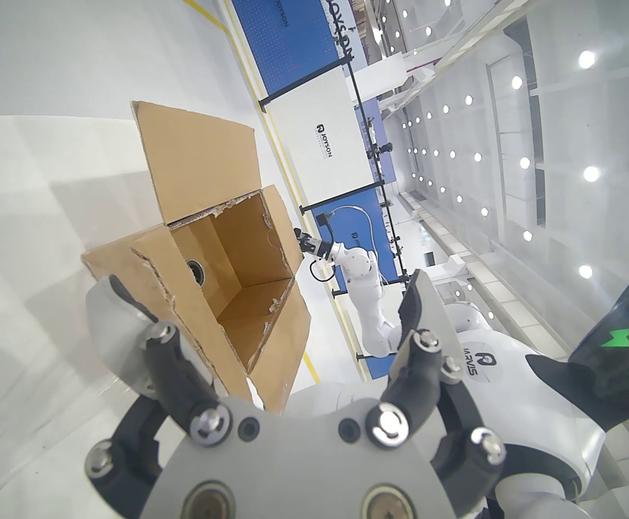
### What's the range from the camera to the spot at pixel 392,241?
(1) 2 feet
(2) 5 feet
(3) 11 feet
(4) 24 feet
3

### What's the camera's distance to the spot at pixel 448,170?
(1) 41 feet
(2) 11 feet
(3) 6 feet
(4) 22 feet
4

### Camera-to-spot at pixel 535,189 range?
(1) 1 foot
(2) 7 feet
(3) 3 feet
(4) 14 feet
4

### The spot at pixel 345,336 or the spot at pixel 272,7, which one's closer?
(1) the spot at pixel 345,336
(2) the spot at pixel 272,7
2

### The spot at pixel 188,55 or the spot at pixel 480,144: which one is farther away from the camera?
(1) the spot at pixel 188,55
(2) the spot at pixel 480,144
2

